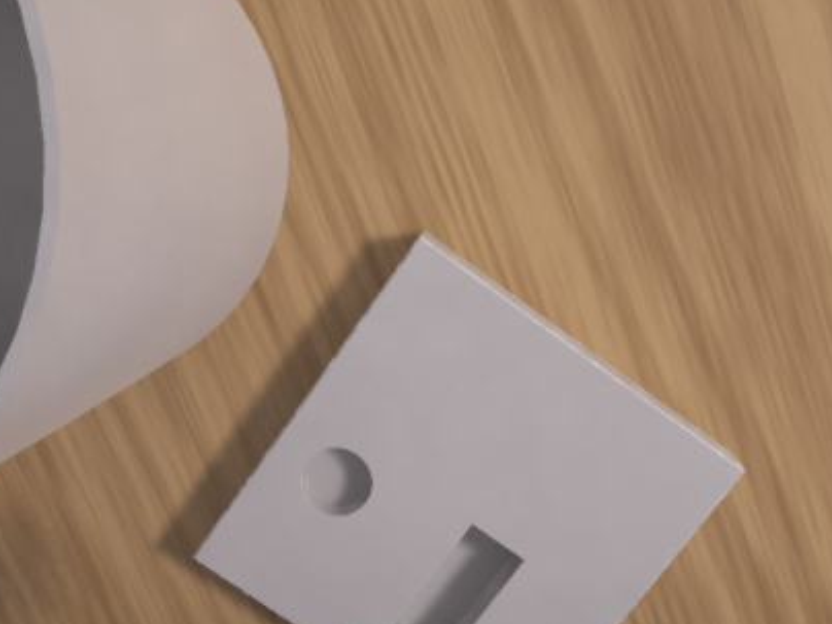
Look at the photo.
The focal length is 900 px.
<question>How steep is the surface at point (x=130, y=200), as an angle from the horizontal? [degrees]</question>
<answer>90</answer>
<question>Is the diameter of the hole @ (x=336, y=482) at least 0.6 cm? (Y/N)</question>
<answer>Y</answer>
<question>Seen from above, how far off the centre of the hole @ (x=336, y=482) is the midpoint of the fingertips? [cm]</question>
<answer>1.8</answer>
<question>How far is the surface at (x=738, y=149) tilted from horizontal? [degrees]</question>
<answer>0</answer>
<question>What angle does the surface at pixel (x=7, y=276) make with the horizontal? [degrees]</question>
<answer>0</answer>
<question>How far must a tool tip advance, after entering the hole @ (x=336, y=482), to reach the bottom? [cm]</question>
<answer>0.6</answer>
